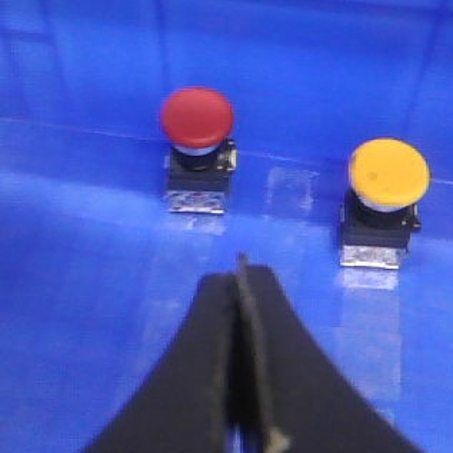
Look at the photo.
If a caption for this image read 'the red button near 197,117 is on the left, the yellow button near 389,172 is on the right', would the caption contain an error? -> no
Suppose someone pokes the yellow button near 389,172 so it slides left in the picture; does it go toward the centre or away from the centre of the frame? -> toward the centre
